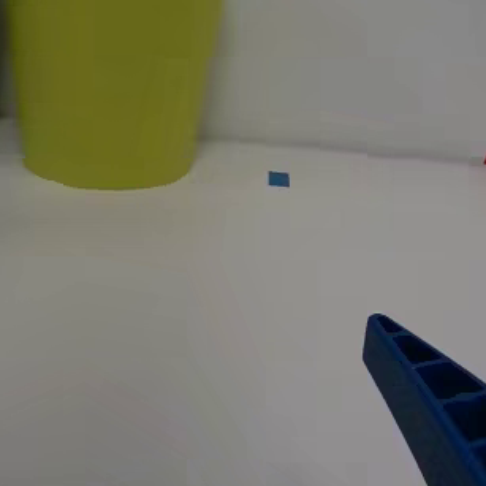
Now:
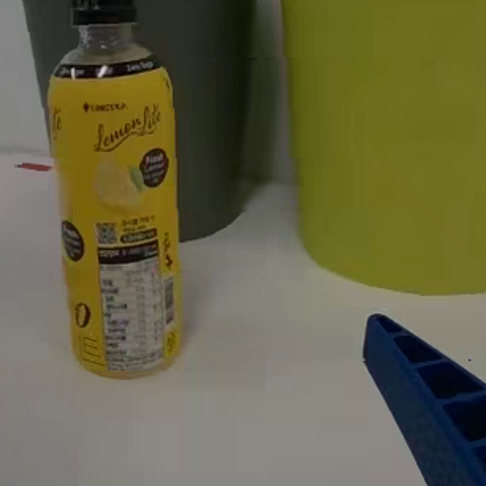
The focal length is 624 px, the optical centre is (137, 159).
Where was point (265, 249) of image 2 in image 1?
out of view
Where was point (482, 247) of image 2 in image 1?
[154, 152]
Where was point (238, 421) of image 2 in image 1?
out of view
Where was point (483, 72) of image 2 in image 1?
[148, 13]
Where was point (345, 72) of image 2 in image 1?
[50, 9]
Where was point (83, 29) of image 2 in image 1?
out of view
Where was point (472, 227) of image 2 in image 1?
[146, 135]
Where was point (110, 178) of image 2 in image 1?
out of view
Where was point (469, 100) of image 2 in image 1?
[140, 35]
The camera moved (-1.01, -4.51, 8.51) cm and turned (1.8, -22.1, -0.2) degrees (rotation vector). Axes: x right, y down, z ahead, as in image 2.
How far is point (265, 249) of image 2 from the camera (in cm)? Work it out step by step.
Match in image 1: out of view, so can't triangulate
Estimated depth ≈ 47.9 cm
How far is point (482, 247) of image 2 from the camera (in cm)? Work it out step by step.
Match in image 1: (154, 152)
Lens distortion: small
Without the rotation = (154, 152) rotated by (-1.8, 22.1, 0.2) degrees = (410, 173)
Disparity in y = 173 - 247 = -74 px
Pixels from centre = 173 - 159 = 14 px
Depth = (focal length * move down - pixels from centre * move ahead) / disparity = (624 * (-4.51) - 14 * 8.51) / (-74) = (-2814.24 - 119.14) / (-74) = -2933.38 / (-74) = 39.6 cm
